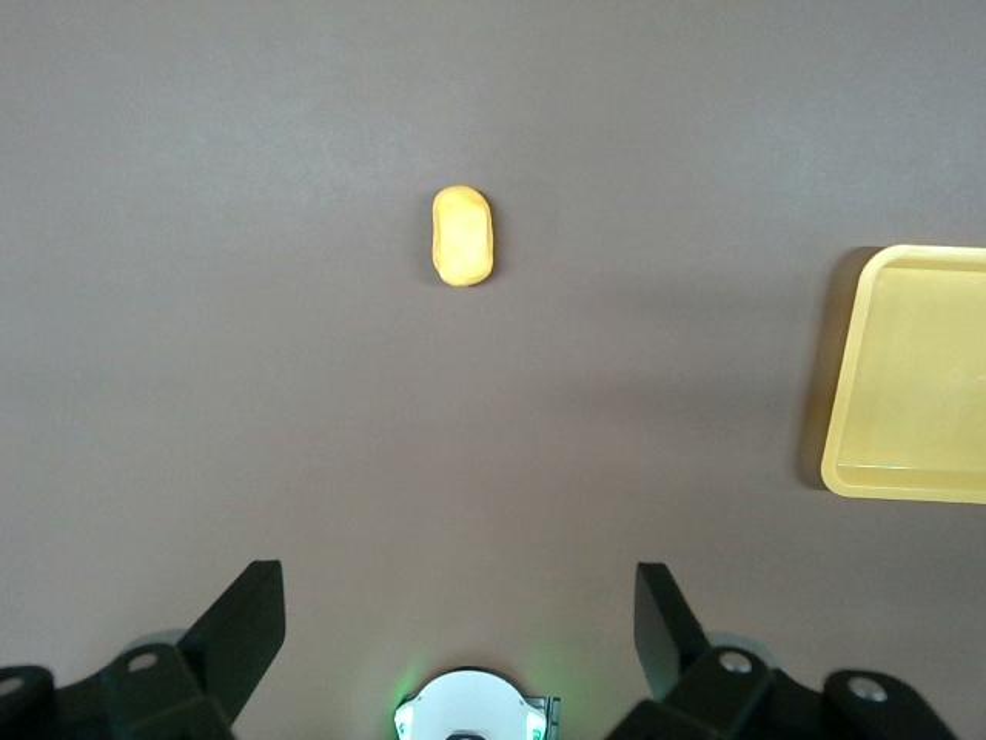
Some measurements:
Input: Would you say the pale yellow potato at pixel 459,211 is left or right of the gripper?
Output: left
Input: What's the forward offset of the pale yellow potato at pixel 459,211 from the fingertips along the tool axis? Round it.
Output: ~39 centimetres
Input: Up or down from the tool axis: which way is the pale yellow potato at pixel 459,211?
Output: up
